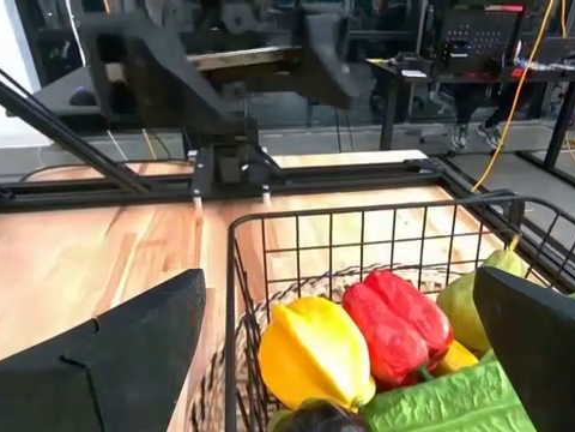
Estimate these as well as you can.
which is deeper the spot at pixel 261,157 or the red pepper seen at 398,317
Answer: The spot at pixel 261,157.
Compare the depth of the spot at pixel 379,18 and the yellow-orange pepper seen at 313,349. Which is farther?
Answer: The spot at pixel 379,18.
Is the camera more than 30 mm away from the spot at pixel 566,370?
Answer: Yes.
